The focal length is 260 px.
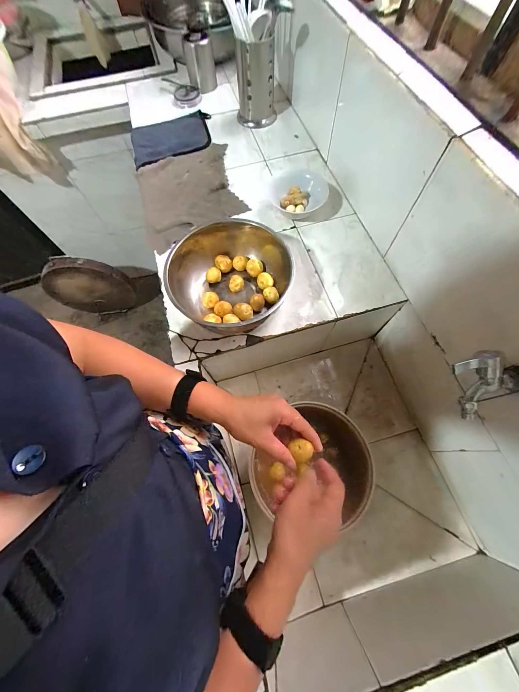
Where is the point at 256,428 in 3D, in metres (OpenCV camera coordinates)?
(-0.003, 0.103, 0.323)

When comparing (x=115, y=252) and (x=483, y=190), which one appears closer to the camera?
(x=483, y=190)

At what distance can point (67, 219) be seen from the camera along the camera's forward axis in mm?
1042

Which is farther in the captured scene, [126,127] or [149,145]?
[126,127]

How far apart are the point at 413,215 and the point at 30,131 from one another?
3.430 feet

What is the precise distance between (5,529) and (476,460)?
0.62m

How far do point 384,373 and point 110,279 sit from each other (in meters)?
1.11

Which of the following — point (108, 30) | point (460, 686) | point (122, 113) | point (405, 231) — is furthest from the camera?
point (108, 30)

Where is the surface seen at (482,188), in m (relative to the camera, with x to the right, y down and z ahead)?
(0.313, -0.221, 0.362)

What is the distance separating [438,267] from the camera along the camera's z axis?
465 millimetres

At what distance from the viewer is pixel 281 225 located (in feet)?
1.97

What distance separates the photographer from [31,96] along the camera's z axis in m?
0.74

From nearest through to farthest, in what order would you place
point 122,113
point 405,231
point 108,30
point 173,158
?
point 405,231
point 173,158
point 122,113
point 108,30

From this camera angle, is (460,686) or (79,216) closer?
(460,686)

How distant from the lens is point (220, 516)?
285 mm

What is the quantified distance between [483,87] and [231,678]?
718 millimetres

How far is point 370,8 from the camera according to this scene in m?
0.47

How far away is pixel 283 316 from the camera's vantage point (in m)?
0.51

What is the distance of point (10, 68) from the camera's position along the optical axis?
0.69 metres

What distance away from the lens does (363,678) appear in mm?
337

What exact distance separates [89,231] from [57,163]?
0.28 m

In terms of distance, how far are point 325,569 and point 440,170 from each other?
73.1 centimetres

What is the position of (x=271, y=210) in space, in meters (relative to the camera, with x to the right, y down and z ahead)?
(0.029, -0.325, 0.622)
